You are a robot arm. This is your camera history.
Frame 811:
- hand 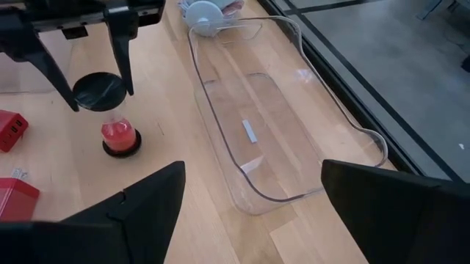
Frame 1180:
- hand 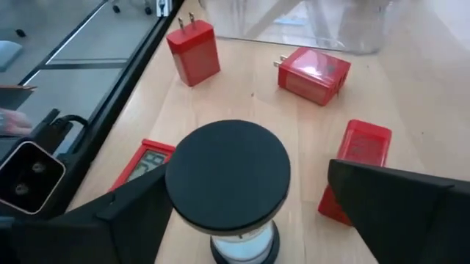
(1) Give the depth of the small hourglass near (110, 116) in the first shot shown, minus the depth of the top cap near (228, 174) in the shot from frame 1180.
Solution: 19.5 cm
